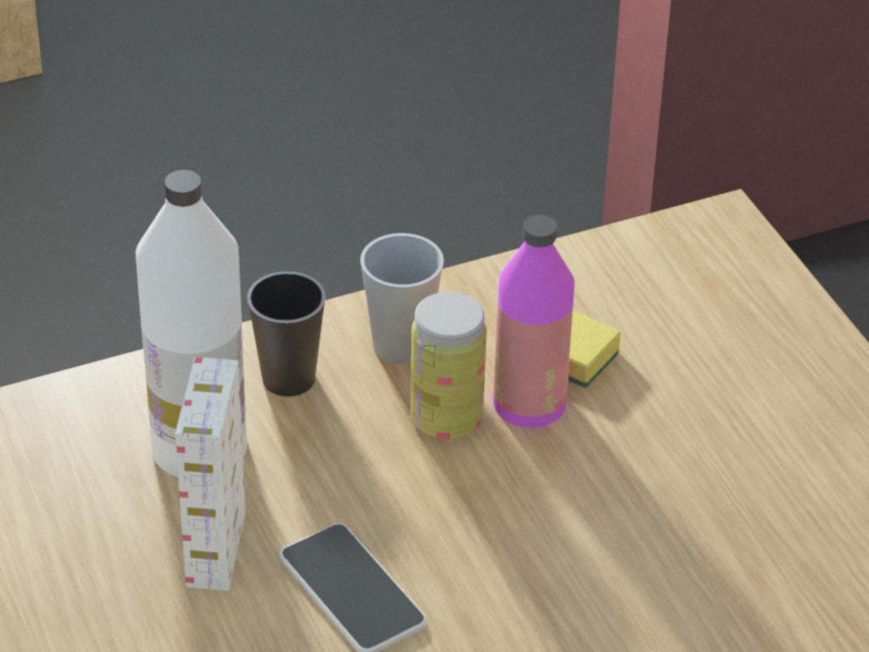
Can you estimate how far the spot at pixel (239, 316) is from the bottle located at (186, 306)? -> About 0.2 feet apart.
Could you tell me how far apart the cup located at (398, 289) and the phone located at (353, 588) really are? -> I'd say 1.0 feet.
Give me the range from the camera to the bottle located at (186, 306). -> It's about 7.0 feet away.
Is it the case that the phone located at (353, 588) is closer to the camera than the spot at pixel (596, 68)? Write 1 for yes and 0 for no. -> 1
